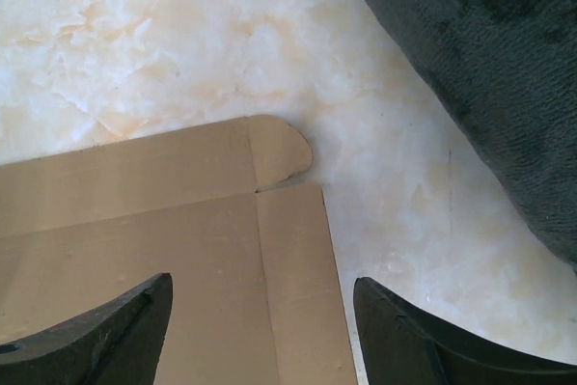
Give the horizontal offset in the image from the fingertips to the brown cardboard box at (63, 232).
left 167 mm
Along the line the hand is pointing, how far ahead of the fingertips does the brown cardboard box lie?
123 mm
